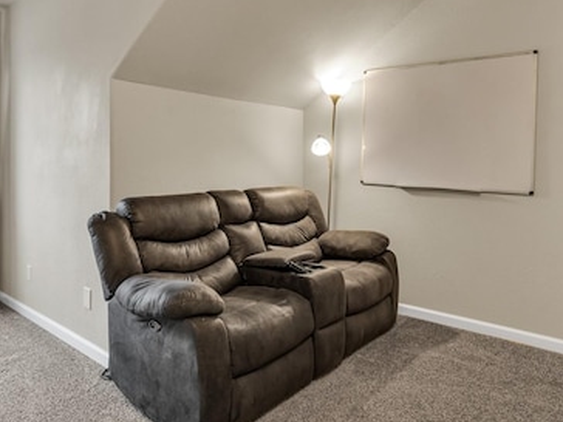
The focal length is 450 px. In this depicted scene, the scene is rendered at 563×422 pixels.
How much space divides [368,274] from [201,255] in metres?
1.06

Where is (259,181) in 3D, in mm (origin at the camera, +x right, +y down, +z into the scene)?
(-180, -248, 3595)

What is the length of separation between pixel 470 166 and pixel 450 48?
2.83 feet

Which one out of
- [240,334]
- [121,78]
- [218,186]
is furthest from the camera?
[218,186]

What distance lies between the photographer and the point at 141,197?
8.46 feet

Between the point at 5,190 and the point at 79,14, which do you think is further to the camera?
the point at 5,190

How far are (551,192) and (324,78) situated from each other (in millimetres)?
1837

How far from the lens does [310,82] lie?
3.60 m

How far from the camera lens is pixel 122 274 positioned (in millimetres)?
2287

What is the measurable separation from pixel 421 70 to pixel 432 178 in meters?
0.81

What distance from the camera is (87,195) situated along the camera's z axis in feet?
9.13

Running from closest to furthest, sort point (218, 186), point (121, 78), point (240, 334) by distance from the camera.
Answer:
point (240, 334) < point (121, 78) < point (218, 186)

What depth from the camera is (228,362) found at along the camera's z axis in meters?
1.95

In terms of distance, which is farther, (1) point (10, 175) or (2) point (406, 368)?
(1) point (10, 175)

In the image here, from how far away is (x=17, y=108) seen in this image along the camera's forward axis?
350 centimetres

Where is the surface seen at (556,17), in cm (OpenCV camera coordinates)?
(173, -122, 269)

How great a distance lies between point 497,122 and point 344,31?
1.25 meters

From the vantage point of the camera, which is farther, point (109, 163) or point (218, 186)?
point (218, 186)

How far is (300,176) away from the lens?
4.06 metres

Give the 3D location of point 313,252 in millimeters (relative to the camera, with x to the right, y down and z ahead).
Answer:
(198, 249, 2840)

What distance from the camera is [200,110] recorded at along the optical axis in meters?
3.07

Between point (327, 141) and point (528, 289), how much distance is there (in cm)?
177

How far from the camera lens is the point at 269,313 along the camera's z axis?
86.9 inches
